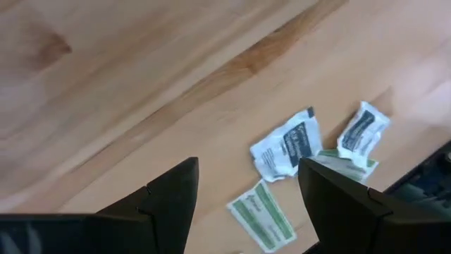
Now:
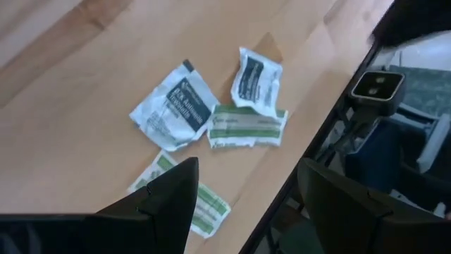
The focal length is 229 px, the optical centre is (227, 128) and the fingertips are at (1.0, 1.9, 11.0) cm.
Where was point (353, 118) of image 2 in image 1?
[440, 183]
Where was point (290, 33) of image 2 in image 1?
[411, 89]
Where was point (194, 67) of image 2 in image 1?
[314, 114]
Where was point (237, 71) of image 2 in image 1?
[348, 121]
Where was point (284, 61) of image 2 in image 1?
[394, 116]
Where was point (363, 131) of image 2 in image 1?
[450, 202]
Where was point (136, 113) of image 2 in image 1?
[256, 147]
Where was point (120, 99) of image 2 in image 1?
[247, 133]
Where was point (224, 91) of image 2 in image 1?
[331, 138]
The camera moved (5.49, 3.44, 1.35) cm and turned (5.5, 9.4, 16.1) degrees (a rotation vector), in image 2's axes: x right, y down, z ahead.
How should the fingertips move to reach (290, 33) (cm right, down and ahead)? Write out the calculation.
Same point in image 1: (411, 89)
Lens distortion: small
Corrected for the turn = (411, 89) rotated by (-5.5, -9.4, -16.1) degrees = (341, 75)
Shift in x = 341 - 290 = 51 px
Pixels from centre = 341 - 227 = 114 px
Depth = (focal length · move right - pixels from centre · move ahead) / shift = (229 · 5.49 - 114 · 1.35) / 51 = (1257.21 - 153.9) / 51 = 1103.31 / 51 = 21.6 cm
Right of the camera = (x - centre x) · depth / focal length = (290 - 227) · 21.6 / 229 = 5.9 cm
Down from the camera = (y - centre y) · depth / focal length = (33 - 128) · 21.6 / 229 = -9.0 cm
Offset = (right, down, depth) - fingertips = (5.9, -9.0, 21.6) - (1.0, 1.9, 11.0) = (4.9, -10.9, 10.6) cm
Between the fingers? no
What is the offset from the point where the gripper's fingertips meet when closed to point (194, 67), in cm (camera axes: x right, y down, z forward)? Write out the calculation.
Same point in image 1: (314, 114)
Lens distortion: small
Corrected for the turn = (314, 114) rotated by (-5.5, -9.4, -16.1) degrees = (269, 119)
Shift in x = 269 - 194 = 75 px
Pixels from centre = 269 - 227 = 42 px
Depth = (focal length · move right - pixels from centre · move ahead) / shift = (229 · 5.49 - 42 · 1.35) / 75 = (1257.21 - 56.7) / 75 = 1200.51 / 75 = 16.0 cm
Right of the camera = (x - centre x) · depth / focal length = (194 - 227) · 16.0 / 229 = -2.3 cm
Down from the camera = (y - centre y) · depth / focal length = (67 - 128) · 16.0 / 229 = -4.3 cm
Offset = (right, down, depth) - fingertips = (-2.3, -4.3, 16.0) - (1.0, 1.9, 11.0) = (-3.3, -6.2, 5.0) cm
Between the fingers? no
